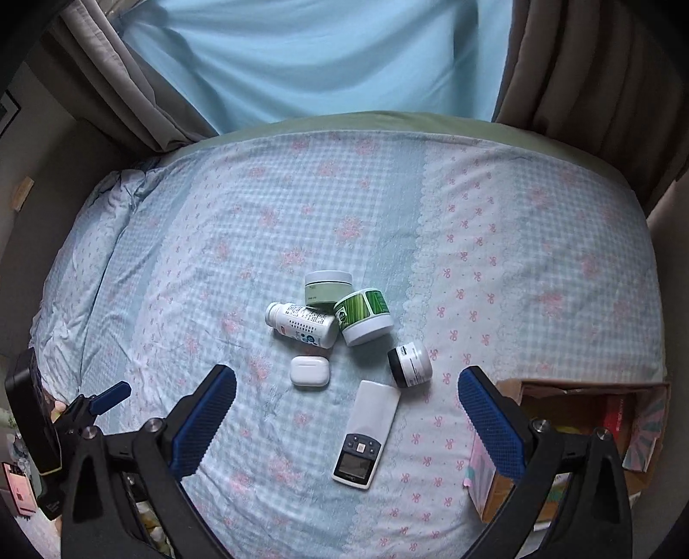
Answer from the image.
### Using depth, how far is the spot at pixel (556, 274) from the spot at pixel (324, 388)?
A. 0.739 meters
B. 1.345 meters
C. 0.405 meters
C. 0.405 meters

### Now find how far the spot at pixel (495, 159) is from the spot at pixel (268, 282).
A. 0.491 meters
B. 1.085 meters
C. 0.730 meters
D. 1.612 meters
A. 0.491 meters

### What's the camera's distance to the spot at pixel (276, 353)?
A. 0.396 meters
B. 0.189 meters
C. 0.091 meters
A. 0.396 meters

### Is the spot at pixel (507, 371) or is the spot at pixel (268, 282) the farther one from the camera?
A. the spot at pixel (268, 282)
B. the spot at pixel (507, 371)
A. the spot at pixel (268, 282)

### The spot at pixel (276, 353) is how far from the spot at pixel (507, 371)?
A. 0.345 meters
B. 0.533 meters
A. 0.345 meters

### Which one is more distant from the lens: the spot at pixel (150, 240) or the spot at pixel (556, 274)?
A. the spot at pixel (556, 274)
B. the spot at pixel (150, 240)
B. the spot at pixel (150, 240)

